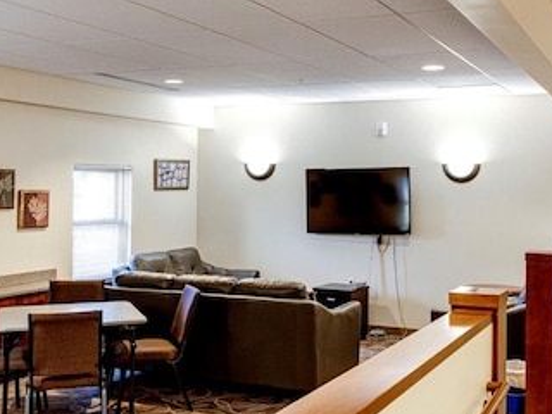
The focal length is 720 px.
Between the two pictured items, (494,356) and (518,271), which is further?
(518,271)

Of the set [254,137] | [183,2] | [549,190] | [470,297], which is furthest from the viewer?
[254,137]

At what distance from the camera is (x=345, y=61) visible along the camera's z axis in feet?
19.1

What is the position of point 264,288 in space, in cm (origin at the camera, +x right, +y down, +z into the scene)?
(-8, 65, 583)

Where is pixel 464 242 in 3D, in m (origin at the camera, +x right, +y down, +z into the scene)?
(2.14, 0.40, 8.02)

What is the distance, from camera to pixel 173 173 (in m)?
8.97

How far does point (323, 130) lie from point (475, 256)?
2.35 meters

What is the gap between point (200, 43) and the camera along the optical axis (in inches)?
204

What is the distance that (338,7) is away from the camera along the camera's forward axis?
4.06 meters

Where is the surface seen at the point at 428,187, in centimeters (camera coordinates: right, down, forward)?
(176, -23, 818)

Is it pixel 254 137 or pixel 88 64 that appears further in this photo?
pixel 254 137

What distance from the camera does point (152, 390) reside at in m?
6.11

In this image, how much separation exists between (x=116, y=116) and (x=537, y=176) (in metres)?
4.64

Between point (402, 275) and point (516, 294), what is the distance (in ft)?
5.55

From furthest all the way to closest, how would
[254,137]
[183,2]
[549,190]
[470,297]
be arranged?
1. [254,137]
2. [549,190]
3. [183,2]
4. [470,297]

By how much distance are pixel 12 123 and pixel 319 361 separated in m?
3.58

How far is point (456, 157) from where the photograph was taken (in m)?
8.02

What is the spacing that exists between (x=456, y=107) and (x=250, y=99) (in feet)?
7.90

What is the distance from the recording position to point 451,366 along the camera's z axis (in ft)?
8.02

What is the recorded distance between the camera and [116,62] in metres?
6.06

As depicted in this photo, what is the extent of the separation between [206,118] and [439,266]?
348 cm

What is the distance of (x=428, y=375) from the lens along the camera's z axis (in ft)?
7.12
